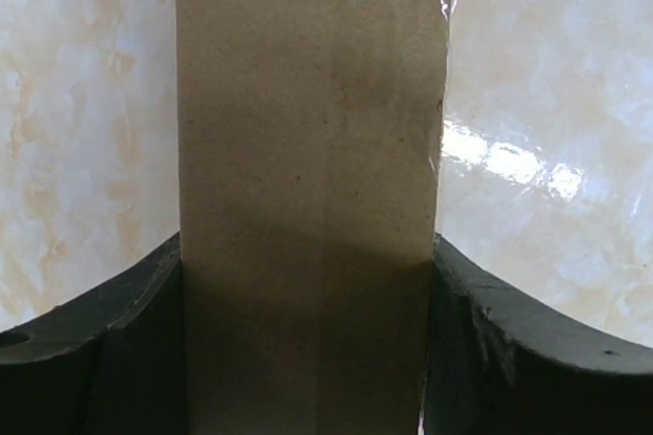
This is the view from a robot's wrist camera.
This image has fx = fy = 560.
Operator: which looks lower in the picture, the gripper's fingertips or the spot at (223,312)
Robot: the spot at (223,312)
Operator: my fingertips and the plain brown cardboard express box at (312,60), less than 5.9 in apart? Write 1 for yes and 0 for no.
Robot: 1
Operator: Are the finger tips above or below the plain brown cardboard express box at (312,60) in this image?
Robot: below
